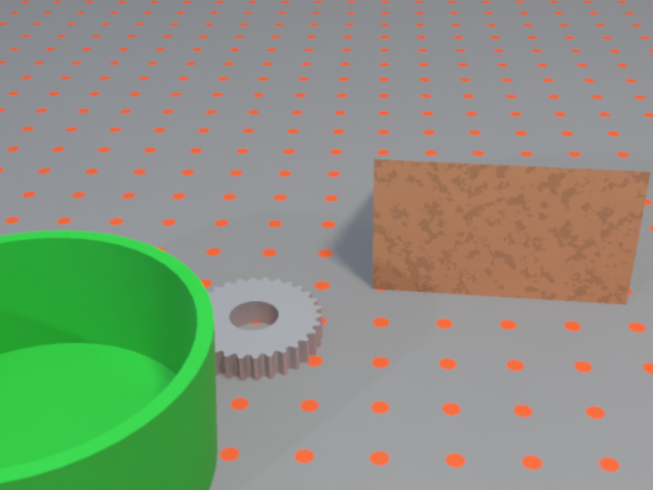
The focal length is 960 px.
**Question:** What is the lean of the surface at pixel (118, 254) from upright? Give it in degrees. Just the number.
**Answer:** 3

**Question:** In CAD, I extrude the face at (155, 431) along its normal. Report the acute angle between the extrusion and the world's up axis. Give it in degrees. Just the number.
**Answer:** 87

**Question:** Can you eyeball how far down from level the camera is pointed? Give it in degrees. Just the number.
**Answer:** 32

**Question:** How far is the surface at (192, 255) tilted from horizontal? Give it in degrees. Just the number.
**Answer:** 0

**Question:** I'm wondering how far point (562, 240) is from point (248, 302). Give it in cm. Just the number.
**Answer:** 8.7

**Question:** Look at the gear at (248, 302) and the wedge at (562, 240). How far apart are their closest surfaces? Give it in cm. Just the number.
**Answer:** 2.1

